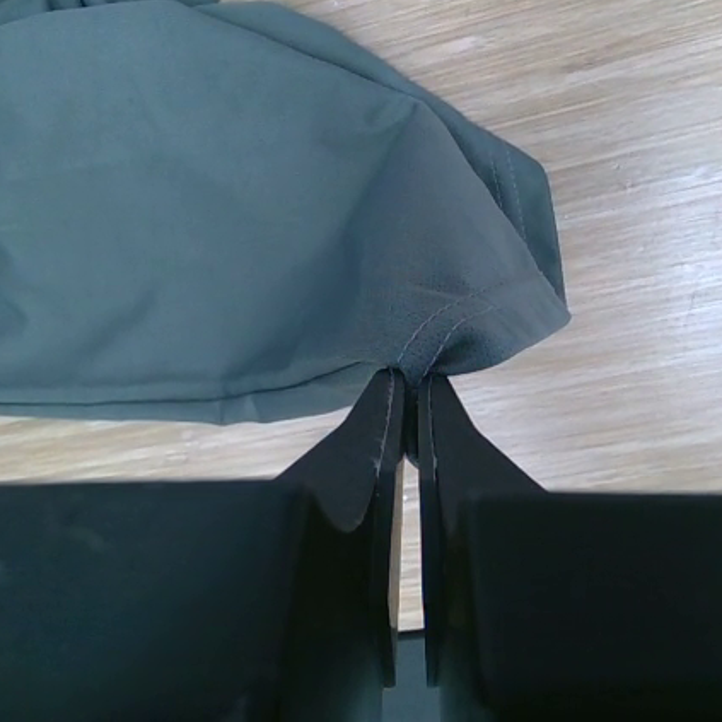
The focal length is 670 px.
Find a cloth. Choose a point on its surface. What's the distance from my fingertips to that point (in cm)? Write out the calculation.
Where the fingertips would meet: at (411, 392), depth ≈ 14.9 cm
Cloth: at (166, 202), depth ≈ 28.0 cm
Forward = object depth - fingertip depth = 28.0 - 14.9 = 13.1 cm
Right of the fingertips ≈ -10.6 cm
Down from the fingertips ≈ -6.4 cm
Straight-line distance = √(forward² + right² + down²) = √(13.1² + (-10.6)² + (-6.4)²) = 18.0 cm
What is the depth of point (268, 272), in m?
0.29
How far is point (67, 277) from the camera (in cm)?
28.9
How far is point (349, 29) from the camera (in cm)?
26.0
